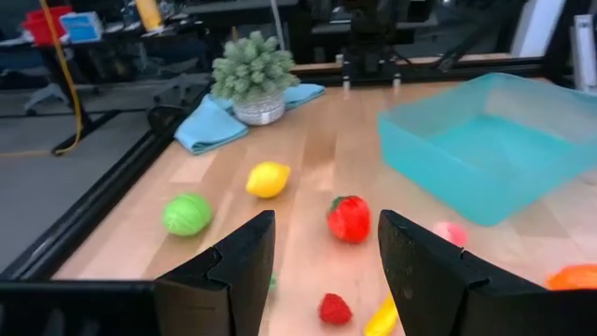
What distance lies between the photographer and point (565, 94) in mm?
409

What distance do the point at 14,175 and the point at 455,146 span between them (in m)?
2.767

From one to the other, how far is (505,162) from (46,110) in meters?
3.988

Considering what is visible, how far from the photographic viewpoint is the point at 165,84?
132.02 inches

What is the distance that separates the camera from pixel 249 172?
438 millimetres

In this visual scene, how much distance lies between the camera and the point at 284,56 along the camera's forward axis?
20.29 inches

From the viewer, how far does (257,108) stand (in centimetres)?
51.5

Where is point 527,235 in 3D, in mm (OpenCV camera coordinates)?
(227, 65, 301)

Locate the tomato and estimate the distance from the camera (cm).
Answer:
(349,218), 29.9 cm

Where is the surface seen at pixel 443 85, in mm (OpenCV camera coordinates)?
(298, -179, 629)

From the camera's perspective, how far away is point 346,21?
889mm

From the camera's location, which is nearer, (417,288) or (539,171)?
(417,288)

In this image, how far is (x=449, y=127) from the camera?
18.79 inches

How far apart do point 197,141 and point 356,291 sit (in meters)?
0.347

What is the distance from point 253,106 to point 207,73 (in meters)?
2.973

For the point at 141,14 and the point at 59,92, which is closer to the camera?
the point at 141,14

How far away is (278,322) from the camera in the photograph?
25.2cm

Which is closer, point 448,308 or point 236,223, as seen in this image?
point 448,308
